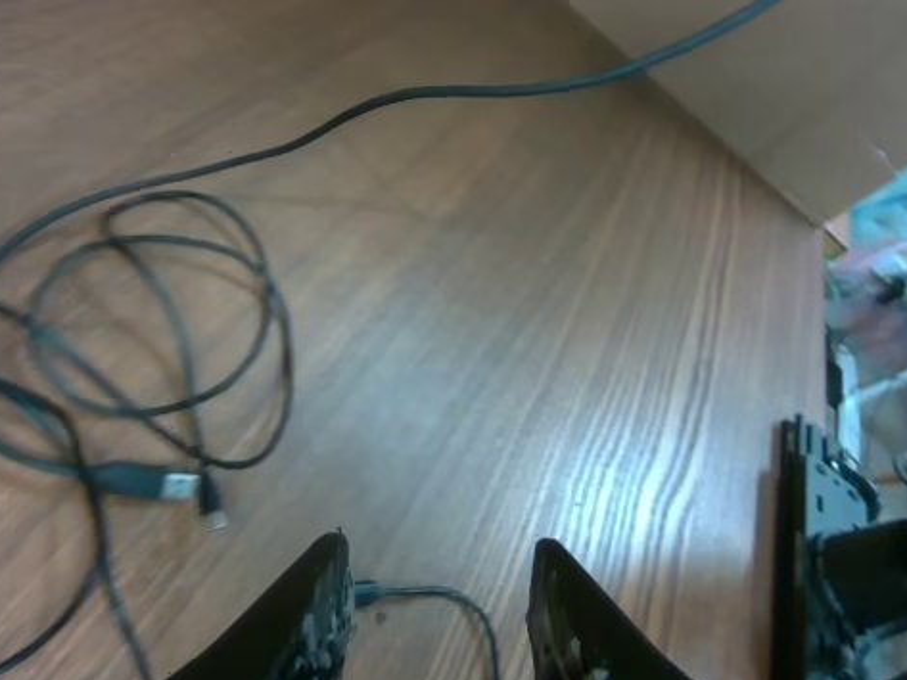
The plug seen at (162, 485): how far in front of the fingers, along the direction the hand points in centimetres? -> 15.0 centimeters
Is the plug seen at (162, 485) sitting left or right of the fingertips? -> Left
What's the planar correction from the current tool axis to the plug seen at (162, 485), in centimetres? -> Left 12.8 centimeters and down 10.6 centimeters
